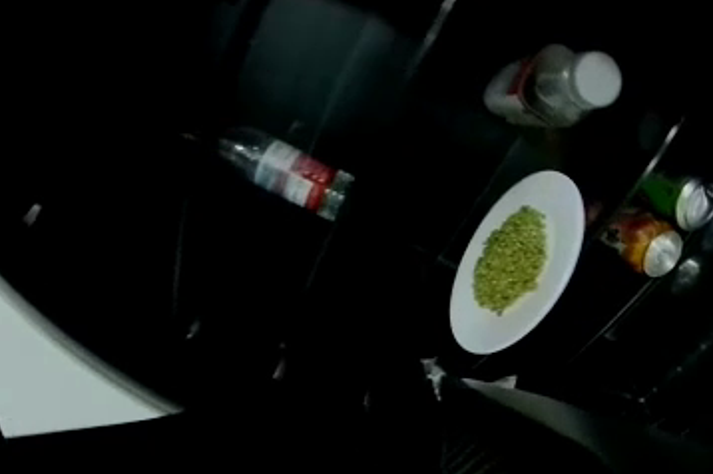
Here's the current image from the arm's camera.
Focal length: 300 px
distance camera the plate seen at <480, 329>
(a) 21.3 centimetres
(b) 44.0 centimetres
a
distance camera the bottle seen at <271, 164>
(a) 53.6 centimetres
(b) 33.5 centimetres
b
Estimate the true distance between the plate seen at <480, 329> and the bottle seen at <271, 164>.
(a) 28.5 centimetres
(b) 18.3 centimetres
a
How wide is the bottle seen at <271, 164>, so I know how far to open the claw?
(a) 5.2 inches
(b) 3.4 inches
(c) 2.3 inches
c
